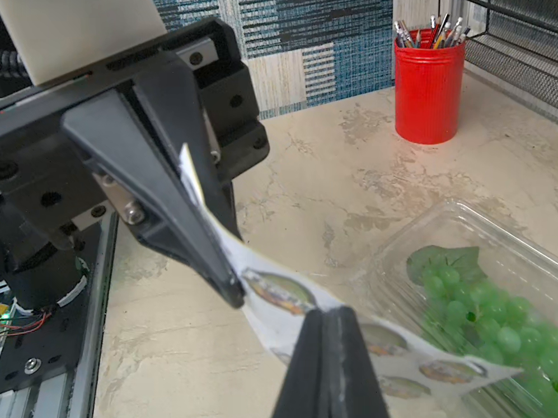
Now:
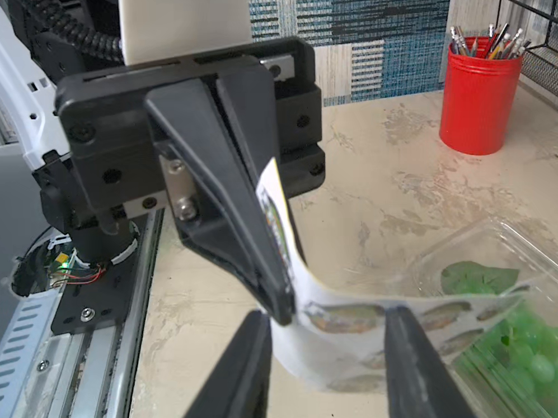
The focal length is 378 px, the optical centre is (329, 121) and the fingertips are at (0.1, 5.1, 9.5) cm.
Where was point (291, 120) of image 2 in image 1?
[223, 102]
